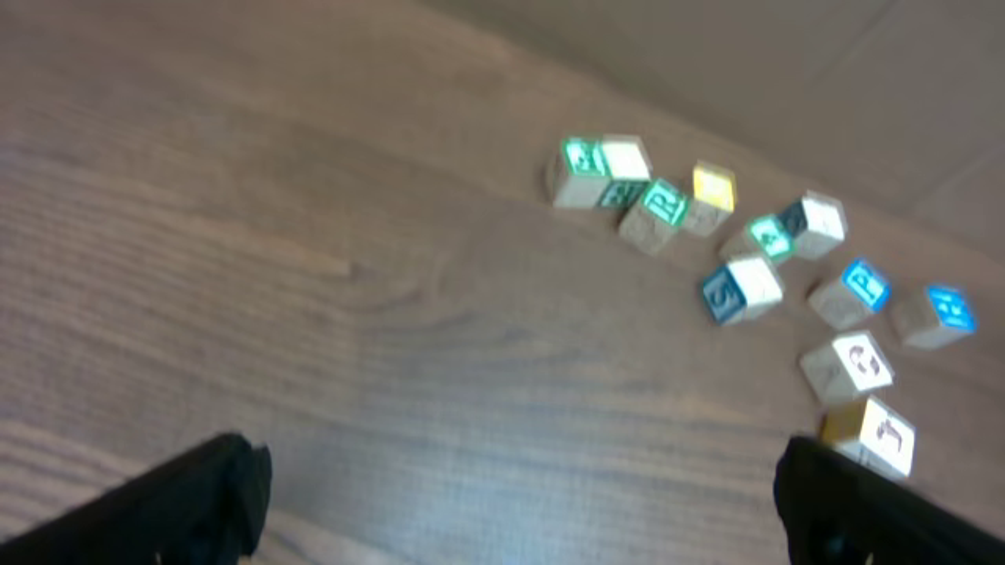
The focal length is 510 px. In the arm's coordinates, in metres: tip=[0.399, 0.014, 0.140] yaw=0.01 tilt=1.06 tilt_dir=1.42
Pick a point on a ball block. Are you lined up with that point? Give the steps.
Ball block: at (867, 432)
Spot straight below the gripper: (399, 548)
Gap right in the image ≈ 0.243 m
Gap up in the image ≈ 0.063 m
Image right, in the arm's axes = (cos(yaw), sin(yaw)) = (cos(0.01), sin(0.01)) = (1.000, 0.010)
Image up, in the arm's axes = (-sin(yaw), cos(yaw)) = (-0.010, 1.000)
Move = gap right · image right + gap up · image up = 0.243 · (1.000, 0.010) + 0.063 · (-0.010, 1.000) = (0.242, 0.065) m
Target = tip + move = (0.399, 0.014) + (0.242, 0.065) = (0.641, 0.079) m
Length of the move = √(0.242² + 0.065²) = 0.251 m
Lined up (within 0.02 m)? 0.251 ≥ 0.02, so no
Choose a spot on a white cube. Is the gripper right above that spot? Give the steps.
White cube: at (845, 368)
Spot straight below the gripper: (399, 548)
Gap right in the image ≈ 0.246 m
Gap up in the image ≈ 0.102 m
Image right, in the arm's axes = (cos(yaw), sin(yaw)) = (cos(0.01), sin(0.01)) = (1.000, 0.010)
Image up, in the arm's axes = (-sin(yaw), cos(yaw)) = (-0.010, 1.000)
Move = gap right · image right + gap up · image up = 0.246 · (1.000, 0.010) + 0.102 · (-0.010, 1.000) = (0.245, 0.104) m
Target = tip + move = (0.399, 0.014) + (0.245, 0.104) = (0.644, 0.118) m
Length of the move = √(0.245² + 0.104²) = 0.266 m
Lined up (within 0.02 m)? 0.266 ≥ 0.02, so no
